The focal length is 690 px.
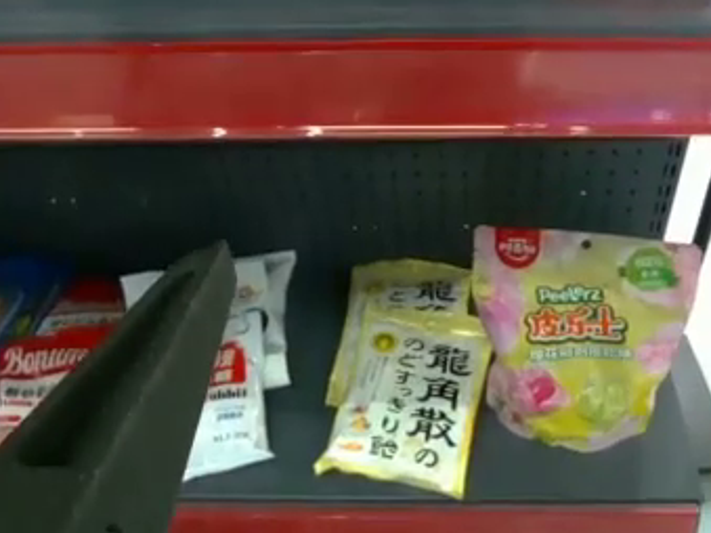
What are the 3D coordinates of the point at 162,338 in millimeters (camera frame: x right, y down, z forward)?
(-27, 10, 102)

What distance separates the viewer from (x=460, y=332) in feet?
2.246

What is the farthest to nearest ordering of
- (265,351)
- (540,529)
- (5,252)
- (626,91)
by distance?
1. (5,252)
2. (265,351)
3. (540,529)
4. (626,91)

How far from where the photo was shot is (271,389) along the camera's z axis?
68.3cm

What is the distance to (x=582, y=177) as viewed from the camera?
711mm

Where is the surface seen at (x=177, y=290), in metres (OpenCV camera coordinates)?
(-0.027, 0.004, 0.113)

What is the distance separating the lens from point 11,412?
2.204 feet

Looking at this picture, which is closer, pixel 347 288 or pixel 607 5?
pixel 607 5

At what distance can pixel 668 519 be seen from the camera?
1.818 feet

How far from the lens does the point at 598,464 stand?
58.6 cm

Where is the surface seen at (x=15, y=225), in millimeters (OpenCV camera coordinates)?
(-369, -44, 821)

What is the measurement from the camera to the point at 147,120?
0.313m

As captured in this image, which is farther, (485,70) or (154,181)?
(154,181)

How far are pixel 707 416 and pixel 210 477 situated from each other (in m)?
0.876

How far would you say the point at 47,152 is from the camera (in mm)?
745

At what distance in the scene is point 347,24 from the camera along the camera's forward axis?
0.982ft

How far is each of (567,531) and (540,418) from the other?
100mm

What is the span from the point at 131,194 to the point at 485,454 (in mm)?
457

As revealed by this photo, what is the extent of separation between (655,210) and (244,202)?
0.445 meters

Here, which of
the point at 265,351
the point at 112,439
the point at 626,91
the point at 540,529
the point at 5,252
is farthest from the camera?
the point at 5,252

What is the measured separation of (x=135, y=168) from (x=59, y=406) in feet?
2.270

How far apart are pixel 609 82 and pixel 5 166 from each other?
0.664 meters

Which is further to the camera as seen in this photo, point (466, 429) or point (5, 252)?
point (5, 252)
